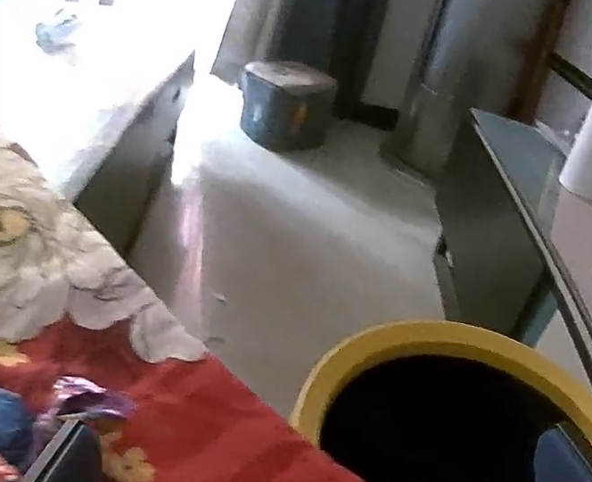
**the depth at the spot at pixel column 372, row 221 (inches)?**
The spot at pixel column 372, row 221 sits about 63.2in away.

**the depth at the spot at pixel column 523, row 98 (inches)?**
The spot at pixel column 523, row 98 sits about 70.4in away.

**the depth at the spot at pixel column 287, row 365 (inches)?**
The spot at pixel column 287, row 365 sits about 42.3in away.

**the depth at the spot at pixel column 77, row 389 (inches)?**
The spot at pixel column 77, row 389 sits about 8.5in away.

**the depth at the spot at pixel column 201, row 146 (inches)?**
The spot at pixel column 201, row 146 sits about 70.3in away.

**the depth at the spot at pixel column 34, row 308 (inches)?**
The spot at pixel column 34, row 308 sits about 10.7in away.

